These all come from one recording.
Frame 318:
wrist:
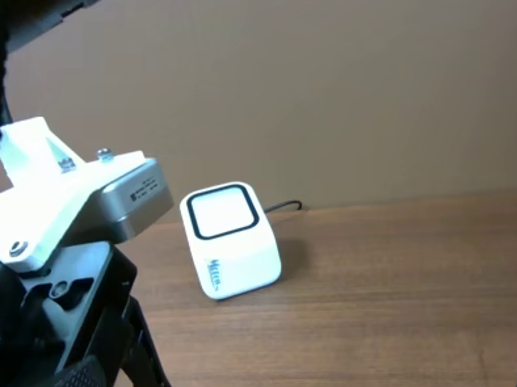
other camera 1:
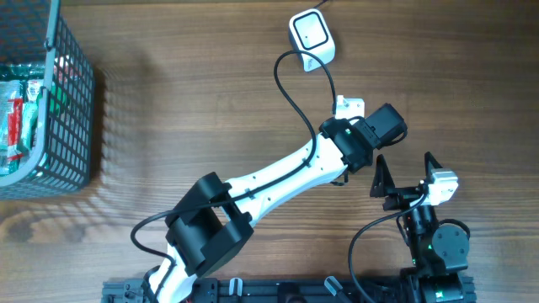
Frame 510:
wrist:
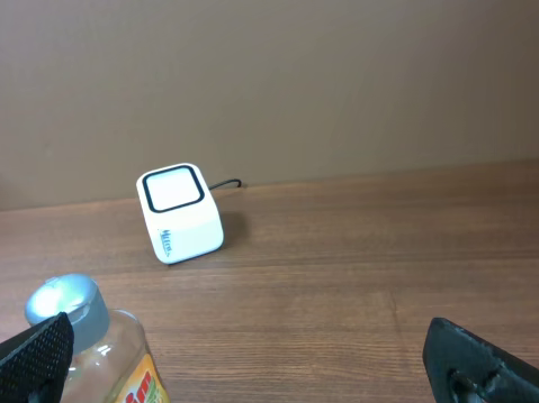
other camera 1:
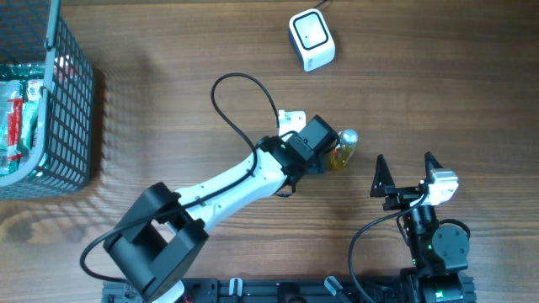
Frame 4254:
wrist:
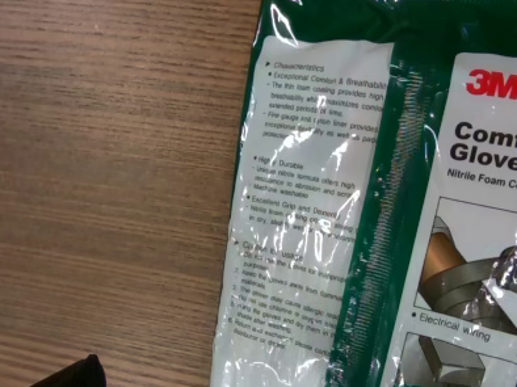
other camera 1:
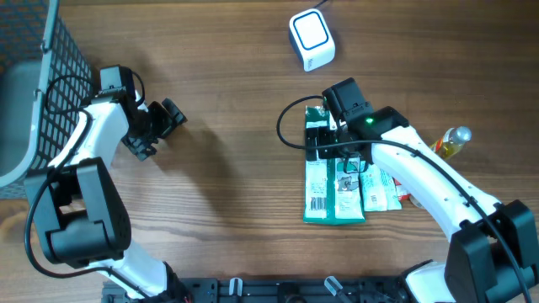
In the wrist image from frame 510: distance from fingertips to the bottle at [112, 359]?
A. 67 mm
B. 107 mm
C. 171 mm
B.
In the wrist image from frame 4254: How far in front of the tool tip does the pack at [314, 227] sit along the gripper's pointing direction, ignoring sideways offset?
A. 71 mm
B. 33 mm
A.
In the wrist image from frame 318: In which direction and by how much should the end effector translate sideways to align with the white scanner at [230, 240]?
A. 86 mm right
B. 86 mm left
B.
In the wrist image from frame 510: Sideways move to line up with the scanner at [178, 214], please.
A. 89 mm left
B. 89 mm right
A.
